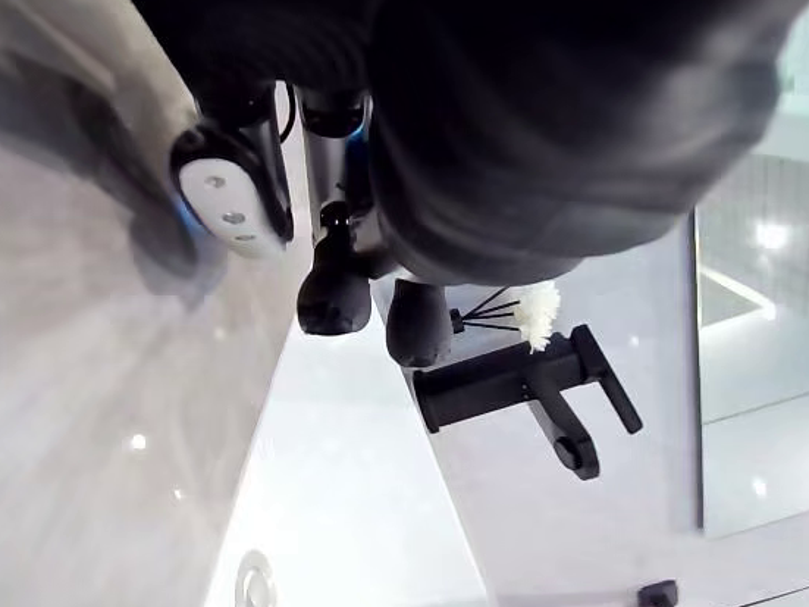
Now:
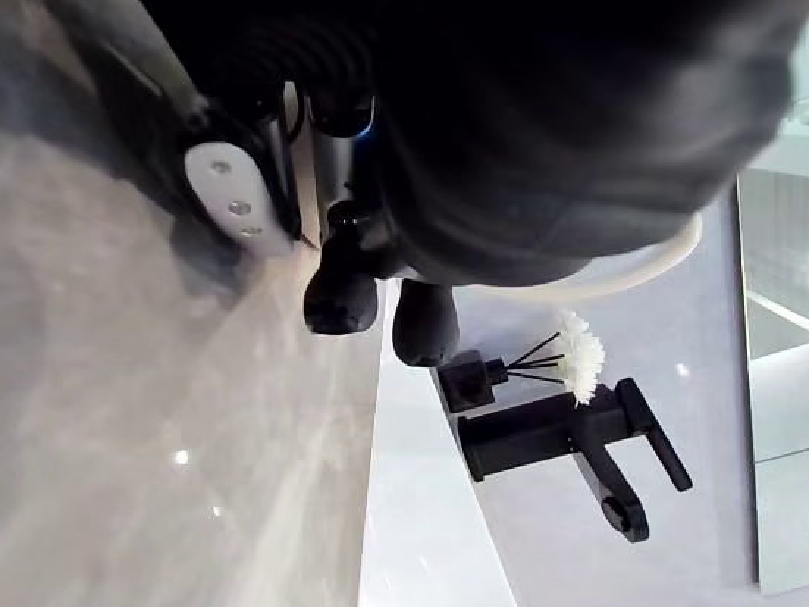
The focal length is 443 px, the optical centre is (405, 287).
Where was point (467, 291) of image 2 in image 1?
hidden
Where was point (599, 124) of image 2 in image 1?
on the gripper
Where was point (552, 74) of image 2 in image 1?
on the gripper
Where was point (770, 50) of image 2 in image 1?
on the gripper
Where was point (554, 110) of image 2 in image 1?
on the gripper
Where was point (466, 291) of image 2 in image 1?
hidden
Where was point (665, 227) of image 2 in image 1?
on the gripper
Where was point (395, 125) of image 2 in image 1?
on the gripper
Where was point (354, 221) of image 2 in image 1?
on the gripper
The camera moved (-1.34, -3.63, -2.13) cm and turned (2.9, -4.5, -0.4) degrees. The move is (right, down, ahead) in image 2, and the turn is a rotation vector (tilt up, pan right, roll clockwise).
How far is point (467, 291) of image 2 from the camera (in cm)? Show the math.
In image 1: hidden, so can't triangulate
Estimated depth ≈ 43.4 cm
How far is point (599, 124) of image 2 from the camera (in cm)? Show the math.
In image 1: it moves with the camera, so can't triangulate
Estimated depth ≈ 5.1 cm
